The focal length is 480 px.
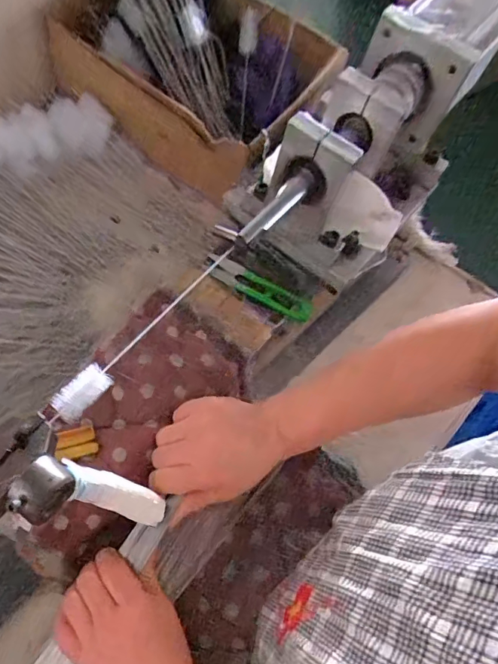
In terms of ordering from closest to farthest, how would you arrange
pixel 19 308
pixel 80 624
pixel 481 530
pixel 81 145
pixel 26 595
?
pixel 481 530 → pixel 80 624 → pixel 26 595 → pixel 19 308 → pixel 81 145

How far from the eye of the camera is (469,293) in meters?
0.601

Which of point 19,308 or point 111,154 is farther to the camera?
point 111,154

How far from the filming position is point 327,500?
1.436ft

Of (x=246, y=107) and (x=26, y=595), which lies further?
(x=246, y=107)

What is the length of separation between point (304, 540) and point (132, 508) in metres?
0.168

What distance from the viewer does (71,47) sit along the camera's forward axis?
0.575m

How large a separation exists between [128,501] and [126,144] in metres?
0.428

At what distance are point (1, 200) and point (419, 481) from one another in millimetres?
473

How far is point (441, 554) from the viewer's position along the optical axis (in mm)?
246

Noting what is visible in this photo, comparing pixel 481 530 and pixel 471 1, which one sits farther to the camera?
pixel 471 1

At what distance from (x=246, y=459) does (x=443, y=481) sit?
0.150 meters

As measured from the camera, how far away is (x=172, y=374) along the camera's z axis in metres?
0.419

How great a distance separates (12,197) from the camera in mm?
516

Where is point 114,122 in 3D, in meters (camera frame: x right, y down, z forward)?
(-0.160, -0.226, 0.594)

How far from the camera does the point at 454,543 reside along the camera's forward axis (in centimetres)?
24.9

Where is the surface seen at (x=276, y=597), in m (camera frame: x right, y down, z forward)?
(0.022, 0.212, 0.357)

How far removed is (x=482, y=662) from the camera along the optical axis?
7.57 inches

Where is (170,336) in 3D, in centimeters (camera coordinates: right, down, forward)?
(-7.4, 0.9, 43.9)

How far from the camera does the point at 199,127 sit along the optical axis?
0.546 metres

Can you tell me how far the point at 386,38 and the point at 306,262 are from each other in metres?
0.188

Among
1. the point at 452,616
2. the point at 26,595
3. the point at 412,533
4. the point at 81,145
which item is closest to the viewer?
the point at 452,616

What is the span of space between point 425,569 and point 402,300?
0.388 meters
